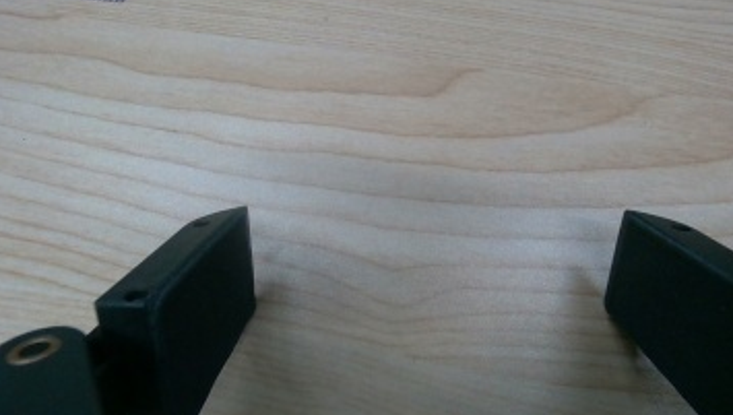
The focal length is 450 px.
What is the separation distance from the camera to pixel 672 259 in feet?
0.264

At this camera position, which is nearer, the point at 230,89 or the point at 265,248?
the point at 265,248

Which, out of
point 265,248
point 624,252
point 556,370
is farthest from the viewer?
point 265,248

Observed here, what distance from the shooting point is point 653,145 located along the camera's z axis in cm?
15.7

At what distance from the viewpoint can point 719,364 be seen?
0.070m

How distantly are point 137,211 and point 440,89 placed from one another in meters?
0.117

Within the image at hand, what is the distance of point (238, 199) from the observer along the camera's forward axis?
154mm

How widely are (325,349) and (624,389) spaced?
8.6 centimetres

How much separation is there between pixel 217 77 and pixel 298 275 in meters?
0.090

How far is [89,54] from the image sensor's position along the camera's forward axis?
18.8 centimetres

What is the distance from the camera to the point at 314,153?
6.36 inches

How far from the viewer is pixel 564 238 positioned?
0.469 ft

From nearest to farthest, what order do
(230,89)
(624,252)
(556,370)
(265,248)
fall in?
(624,252), (556,370), (265,248), (230,89)

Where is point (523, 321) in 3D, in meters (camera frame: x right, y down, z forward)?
(0.047, 0.034, 0.132)

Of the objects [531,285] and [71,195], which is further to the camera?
[71,195]

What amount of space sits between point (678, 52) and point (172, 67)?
20.4cm

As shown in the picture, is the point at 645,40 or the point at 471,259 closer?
the point at 471,259

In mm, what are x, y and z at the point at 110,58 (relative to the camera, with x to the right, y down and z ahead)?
(-104, -60, 187)

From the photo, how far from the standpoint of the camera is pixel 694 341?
2.98 inches

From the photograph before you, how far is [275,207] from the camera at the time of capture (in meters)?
0.153

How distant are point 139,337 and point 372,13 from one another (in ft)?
0.547

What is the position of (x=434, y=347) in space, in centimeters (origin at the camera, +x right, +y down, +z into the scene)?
(2.0, 4.1, 12.9)
